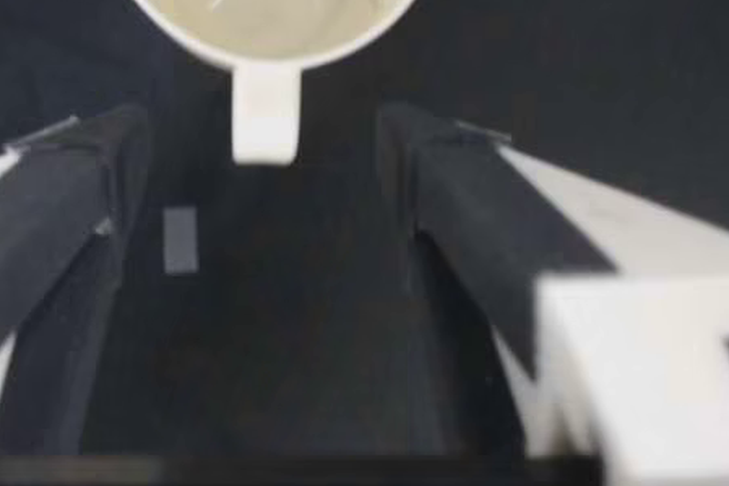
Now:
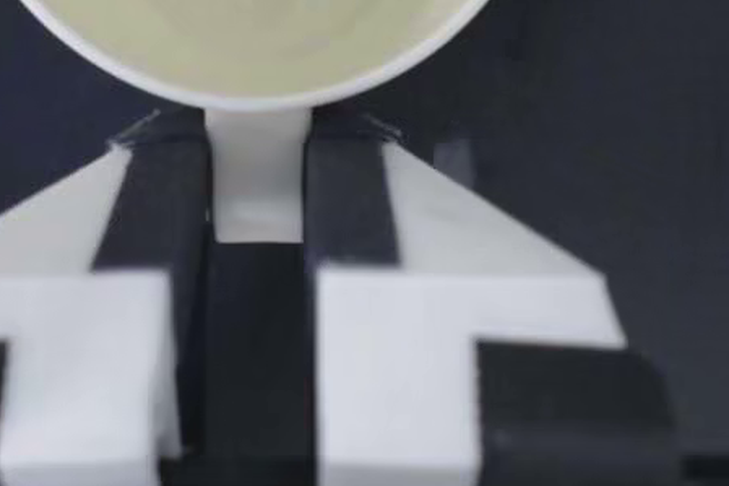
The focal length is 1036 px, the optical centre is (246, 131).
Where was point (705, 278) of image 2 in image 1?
[666, 48]
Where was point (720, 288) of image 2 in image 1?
[678, 56]
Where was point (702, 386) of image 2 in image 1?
[661, 139]
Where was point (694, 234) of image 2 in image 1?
[656, 10]
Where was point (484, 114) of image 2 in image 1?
out of view
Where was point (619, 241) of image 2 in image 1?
[593, 15]
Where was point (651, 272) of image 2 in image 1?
[620, 42]
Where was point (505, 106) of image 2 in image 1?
out of view
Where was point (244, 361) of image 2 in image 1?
hidden
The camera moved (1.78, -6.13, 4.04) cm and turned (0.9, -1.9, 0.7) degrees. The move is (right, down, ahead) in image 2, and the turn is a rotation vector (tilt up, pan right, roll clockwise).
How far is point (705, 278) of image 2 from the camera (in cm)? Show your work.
Same point in image 1: (666, 48)
Lens distortion: small
Corrected for the turn = (666, 48) rotated by (-0.9, 1.9, -0.7) degrees = (705, 58)
Parallax in y = 58 - 278 = -220 px
Pixels from centre = 58 - 131 = -73 px
Depth = (focal length * move down - pixels from centre * move ahead) / parallax = (1036 * (-6.13) - (-73) * 4.04) / (-220) = (-6350.68 - (-294.92)) / (-220) = -6055.76 / (-220) = 27.5 cm
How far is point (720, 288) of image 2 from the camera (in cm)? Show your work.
Same point in image 1: (678, 56)
Lens distortion: small
Corrected for the turn = (678, 56) rotated by (-0.9, 1.9, -0.7) degrees = (718, 66)
Parallax in y = 66 - 288 = -222 px
Pixels from centre = 66 - 131 = -65 px
Depth = (focal length * move down - pixels from centre * move ahead) / parallax = (1036 * (-6.13) - (-65) * 4.04) / (-222) = (-6350.68 - (-262.6)) / (-222) = -6088.08 / (-222) = 27.4 cm
